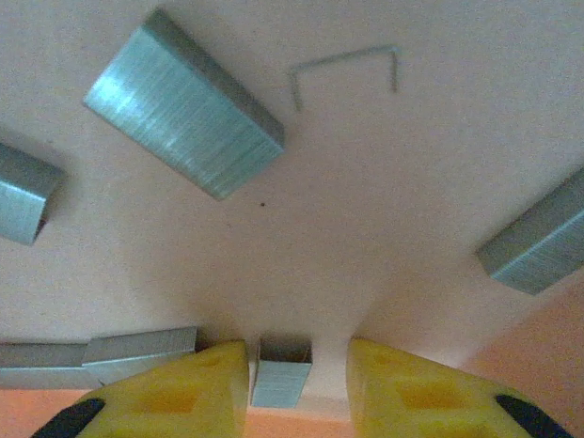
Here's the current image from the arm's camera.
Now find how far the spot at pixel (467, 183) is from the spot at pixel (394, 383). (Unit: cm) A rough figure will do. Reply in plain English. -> Straight-line distance, the spot at pixel (394, 383) to the spot at pixel (467, 183): 4 cm.
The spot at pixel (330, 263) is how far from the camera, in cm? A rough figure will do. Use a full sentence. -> Along the camera's viewing axis, the spot at pixel (330, 263) is 7 cm out.
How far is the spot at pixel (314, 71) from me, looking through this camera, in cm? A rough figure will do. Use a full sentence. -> From where the picture was taken, the spot at pixel (314, 71) is about 4 cm away.
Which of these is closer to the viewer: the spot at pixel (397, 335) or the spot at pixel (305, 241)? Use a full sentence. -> Of the spot at pixel (397, 335) and the spot at pixel (305, 241), the lower depth value goes to the spot at pixel (305, 241).
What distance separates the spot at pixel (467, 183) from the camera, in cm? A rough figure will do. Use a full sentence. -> The z-distance from the camera to the spot at pixel (467, 183) is 6 cm.
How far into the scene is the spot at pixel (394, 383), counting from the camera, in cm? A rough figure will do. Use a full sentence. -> From the look of it, the spot at pixel (394, 383) is 7 cm from the camera.
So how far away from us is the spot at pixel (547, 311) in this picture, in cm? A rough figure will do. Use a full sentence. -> Seen from the camera, the spot at pixel (547, 311) lies at a depth of 8 cm.
